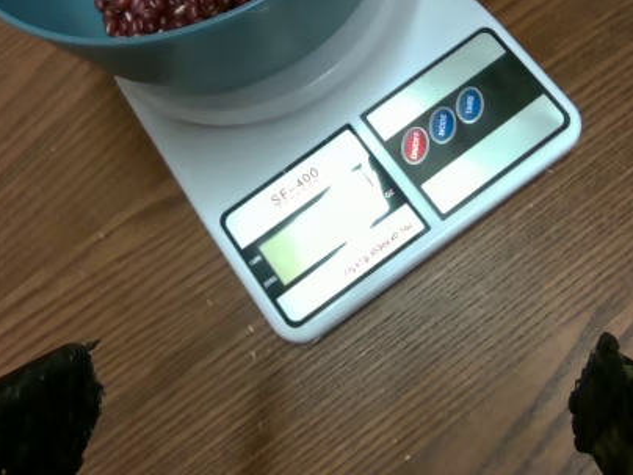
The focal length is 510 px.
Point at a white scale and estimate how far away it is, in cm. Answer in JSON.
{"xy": [342, 162], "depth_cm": 21.0}
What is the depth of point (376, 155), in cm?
21.0
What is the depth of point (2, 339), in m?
0.230
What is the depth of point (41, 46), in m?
0.280
